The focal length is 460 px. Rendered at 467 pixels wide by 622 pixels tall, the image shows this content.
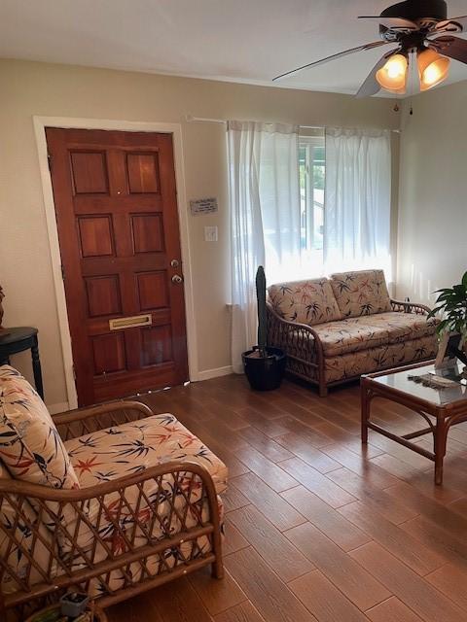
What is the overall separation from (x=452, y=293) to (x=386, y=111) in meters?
3.00

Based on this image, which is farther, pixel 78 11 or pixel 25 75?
pixel 25 75

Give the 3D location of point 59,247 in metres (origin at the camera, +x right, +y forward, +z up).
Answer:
(-1.29, 3.41, 0.47)

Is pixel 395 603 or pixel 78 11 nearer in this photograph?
pixel 395 603

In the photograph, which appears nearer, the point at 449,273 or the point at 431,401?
the point at 431,401

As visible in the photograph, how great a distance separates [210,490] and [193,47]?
2.76 m

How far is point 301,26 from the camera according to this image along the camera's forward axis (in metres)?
2.78

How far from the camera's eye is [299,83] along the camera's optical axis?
13.4ft

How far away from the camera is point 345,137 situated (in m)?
4.46

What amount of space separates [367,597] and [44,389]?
268 centimetres

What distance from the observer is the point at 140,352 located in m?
3.84

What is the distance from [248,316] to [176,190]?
127cm

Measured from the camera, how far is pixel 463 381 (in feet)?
8.66

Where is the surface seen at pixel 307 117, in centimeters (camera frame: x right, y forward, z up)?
(70, 431, 182)

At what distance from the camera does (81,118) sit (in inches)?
132

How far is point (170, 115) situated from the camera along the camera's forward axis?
3.68 meters

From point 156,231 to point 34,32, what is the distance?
5.05 feet

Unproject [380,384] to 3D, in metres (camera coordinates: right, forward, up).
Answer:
(0.86, 2.68, -0.43)

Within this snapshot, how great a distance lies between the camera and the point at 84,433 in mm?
2488

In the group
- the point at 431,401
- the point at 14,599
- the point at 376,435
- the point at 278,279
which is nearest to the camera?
the point at 14,599

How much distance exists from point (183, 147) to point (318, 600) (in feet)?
10.7

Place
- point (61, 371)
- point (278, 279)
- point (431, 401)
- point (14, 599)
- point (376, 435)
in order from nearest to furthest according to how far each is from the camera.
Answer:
point (14, 599) → point (431, 401) → point (376, 435) → point (61, 371) → point (278, 279)

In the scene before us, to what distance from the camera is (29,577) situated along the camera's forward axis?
4.94 ft
